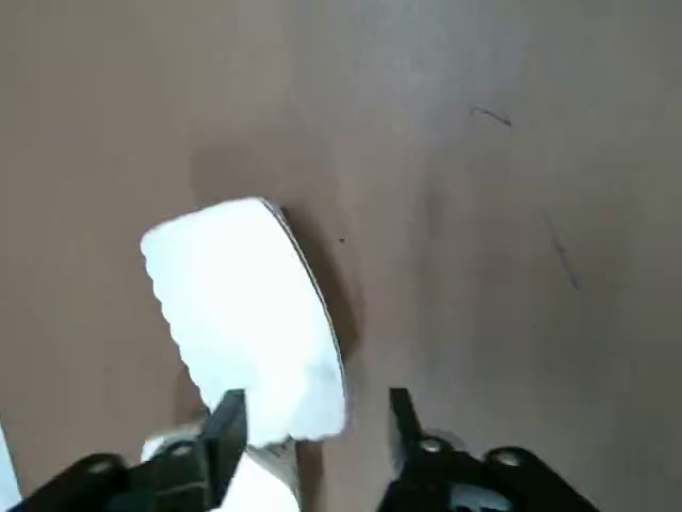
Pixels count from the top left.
The depth of the spot at pixel (195, 422) is 28.9 centimeters.
Measured from the camera, the spot at pixel (344, 340) is 24.7 centimeters away.
In this photo, of the spot at pixel (108, 78) and the spot at pixel (215, 248), the one closer to the camera is the spot at pixel (215, 248).
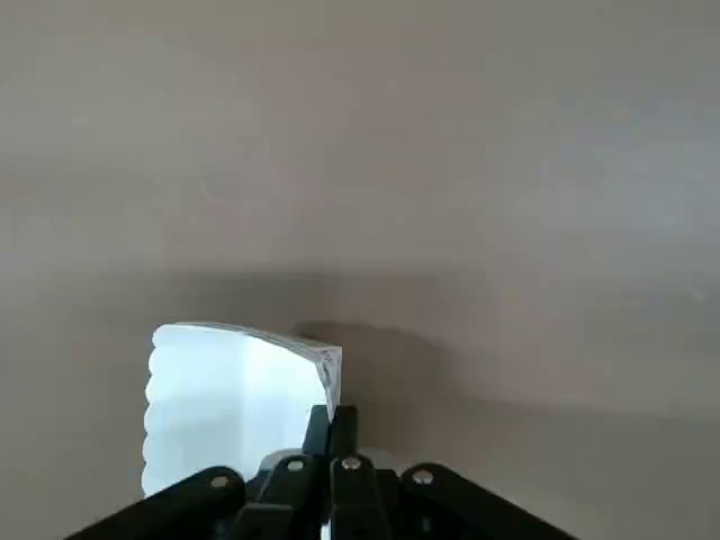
The depth of the spot at pixel (667, 160) is 18.1 centimeters.
Measured from the camera, the spot at pixel (233, 99) is 22.5 centimeters away.
In this photo, of the spot at pixel (71, 316) and the spot at pixel (609, 55), the one closer to the camera is the spot at pixel (609, 55).
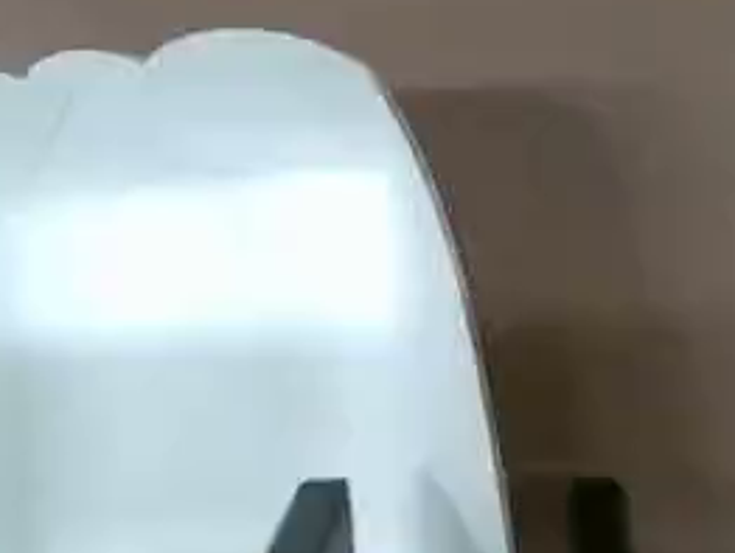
The depth of the spot at pixel (23, 461) is 18.5 centimeters.
Measured from the camera, the spot at pixel (197, 478) is 18.1 centimeters away.
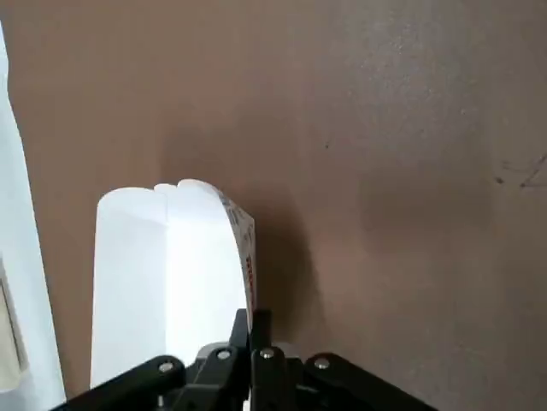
The depth of the spot at pixel (276, 231) is 20.1 centimeters.
Measured from the camera, the spot at pixel (174, 336) is 20.8 centimeters away.
